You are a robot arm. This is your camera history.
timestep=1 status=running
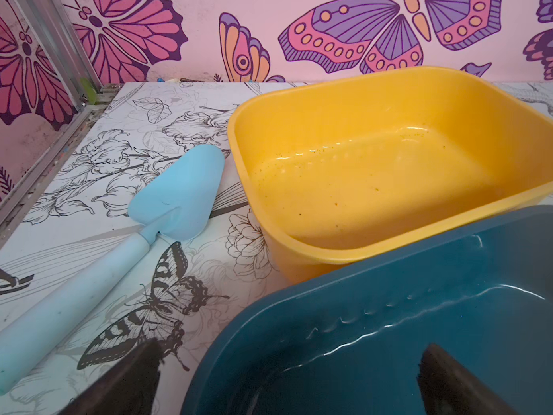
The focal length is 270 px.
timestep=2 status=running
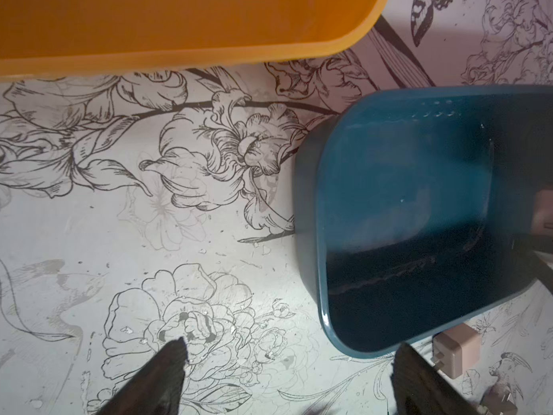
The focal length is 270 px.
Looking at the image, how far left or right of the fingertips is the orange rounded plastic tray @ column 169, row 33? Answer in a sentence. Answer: The lateral move that lines the hand up with the orange rounded plastic tray @ column 169, row 33 is 7.2 centimetres left.
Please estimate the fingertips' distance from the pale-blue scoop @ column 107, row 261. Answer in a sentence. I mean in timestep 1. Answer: Measured at the fingertips, my distance to the pale-blue scoop @ column 107, row 261 is 15.3 centimetres.
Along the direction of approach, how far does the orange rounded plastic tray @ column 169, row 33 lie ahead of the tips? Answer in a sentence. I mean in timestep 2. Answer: In the gripper's forward direction, the gap from the tips to the orange rounded plastic tray @ column 169, row 33 measures 12.4 centimetres.
